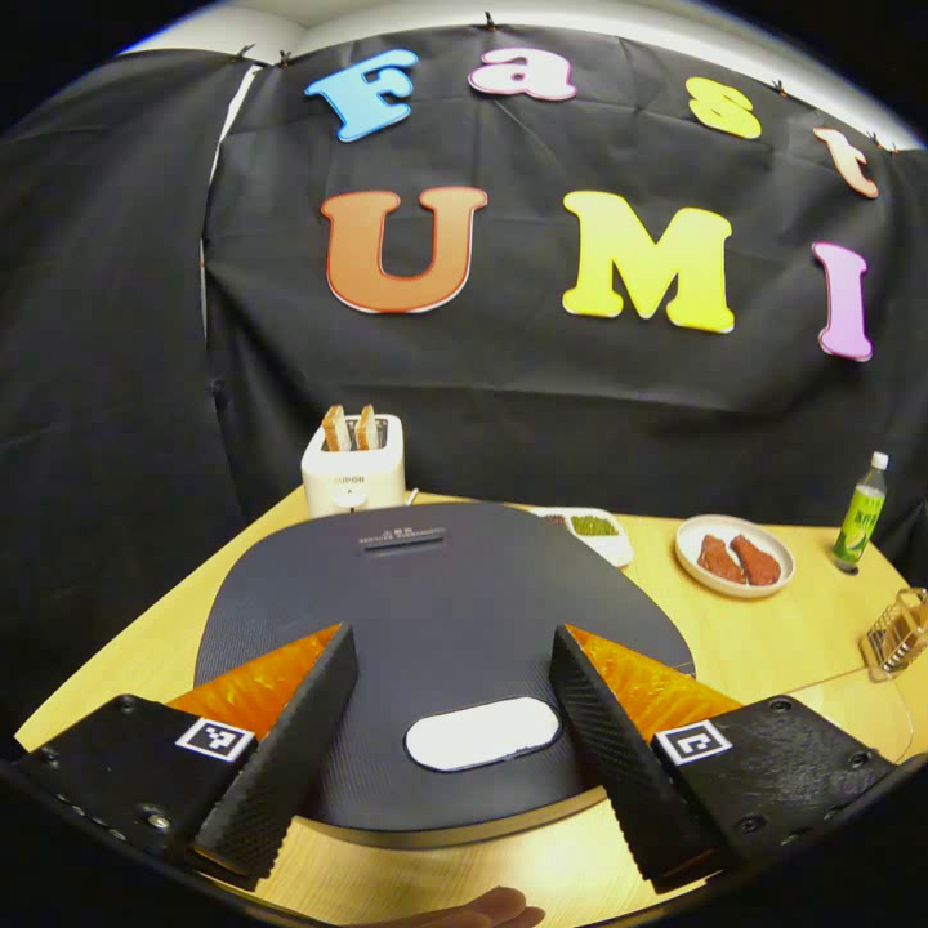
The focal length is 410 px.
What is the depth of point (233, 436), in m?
0.79
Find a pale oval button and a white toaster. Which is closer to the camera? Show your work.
Pale oval button: at (482, 732), depth ≈ 10.7 cm
White toaster: at (353, 469), depth ≈ 44.2 cm
Compare the depths: 10.7 < 44.2
Closer: pale oval button
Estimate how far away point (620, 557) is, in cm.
53.0
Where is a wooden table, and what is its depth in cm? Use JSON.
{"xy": [781, 646], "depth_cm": 34.0}
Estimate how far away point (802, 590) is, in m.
0.43
